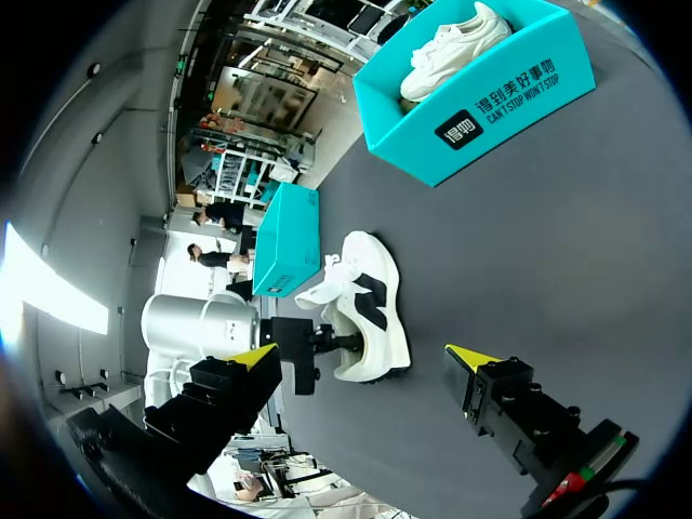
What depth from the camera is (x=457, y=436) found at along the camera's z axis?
0.826 ft

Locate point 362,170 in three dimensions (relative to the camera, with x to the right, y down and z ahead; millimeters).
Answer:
(-1, -252, 560)

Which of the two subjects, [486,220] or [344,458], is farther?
[344,458]

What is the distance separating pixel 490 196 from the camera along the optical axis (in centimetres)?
27.7

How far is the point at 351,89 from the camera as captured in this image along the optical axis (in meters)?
2.630

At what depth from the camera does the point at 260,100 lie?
3.811 m

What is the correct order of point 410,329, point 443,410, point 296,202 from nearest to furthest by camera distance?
point 443,410
point 410,329
point 296,202

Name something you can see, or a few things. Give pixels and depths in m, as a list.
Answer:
- shoe (362, 358): 0.359 m

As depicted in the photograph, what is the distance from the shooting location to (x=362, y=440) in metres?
0.418

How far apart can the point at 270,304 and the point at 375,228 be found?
85.8 cm

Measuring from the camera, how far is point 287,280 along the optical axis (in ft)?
2.412

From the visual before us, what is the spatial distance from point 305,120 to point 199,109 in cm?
237.7

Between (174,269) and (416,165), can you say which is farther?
(174,269)

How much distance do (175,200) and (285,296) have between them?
5064 mm

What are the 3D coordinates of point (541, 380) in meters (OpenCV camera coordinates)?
(0.214, 0.137, 0.184)

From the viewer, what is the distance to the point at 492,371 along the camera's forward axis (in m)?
0.066

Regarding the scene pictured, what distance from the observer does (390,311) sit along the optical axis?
0.386m

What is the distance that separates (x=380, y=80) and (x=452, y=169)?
30.2cm
